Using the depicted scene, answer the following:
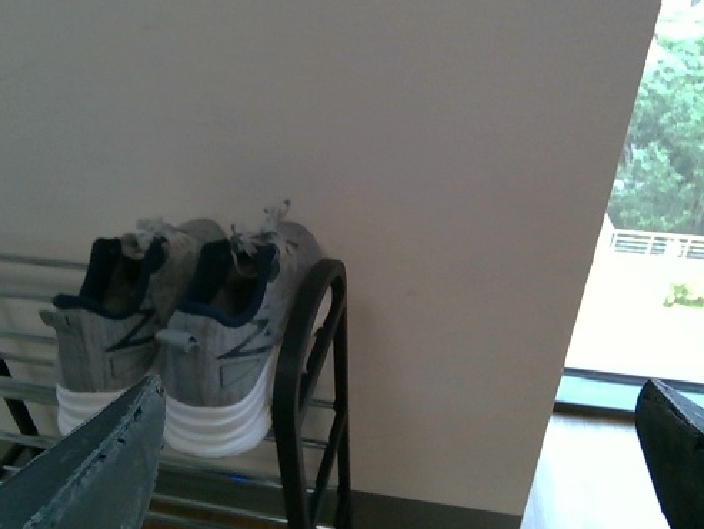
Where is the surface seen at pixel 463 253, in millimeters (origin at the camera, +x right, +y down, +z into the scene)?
(107, -10, 547)

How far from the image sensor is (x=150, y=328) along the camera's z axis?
16.08 inches

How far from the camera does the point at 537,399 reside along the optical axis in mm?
629

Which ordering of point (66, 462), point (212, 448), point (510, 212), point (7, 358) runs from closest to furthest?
point (66, 462), point (212, 448), point (510, 212), point (7, 358)

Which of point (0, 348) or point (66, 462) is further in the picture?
point (0, 348)

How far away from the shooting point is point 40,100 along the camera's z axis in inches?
22.08

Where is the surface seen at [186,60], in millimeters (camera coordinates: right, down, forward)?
(-149, -184, 513)

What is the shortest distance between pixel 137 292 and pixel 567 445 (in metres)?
0.852

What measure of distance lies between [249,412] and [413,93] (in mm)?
294

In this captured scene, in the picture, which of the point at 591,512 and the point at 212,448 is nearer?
the point at 212,448

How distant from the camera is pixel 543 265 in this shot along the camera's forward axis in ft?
1.790

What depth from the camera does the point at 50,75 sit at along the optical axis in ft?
1.788

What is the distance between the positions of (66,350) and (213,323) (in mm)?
115

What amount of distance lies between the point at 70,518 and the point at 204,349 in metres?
0.314

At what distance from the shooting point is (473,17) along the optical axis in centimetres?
45.1

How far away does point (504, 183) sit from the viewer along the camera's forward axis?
51.1 cm

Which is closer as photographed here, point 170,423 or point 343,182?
point 170,423

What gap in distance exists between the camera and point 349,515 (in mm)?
753

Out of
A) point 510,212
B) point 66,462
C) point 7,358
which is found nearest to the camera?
point 66,462

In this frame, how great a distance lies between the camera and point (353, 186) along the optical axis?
0.534m

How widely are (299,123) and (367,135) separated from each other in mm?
63

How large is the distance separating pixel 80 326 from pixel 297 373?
0.154m

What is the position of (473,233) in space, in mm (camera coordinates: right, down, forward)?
(114, -29, 535)
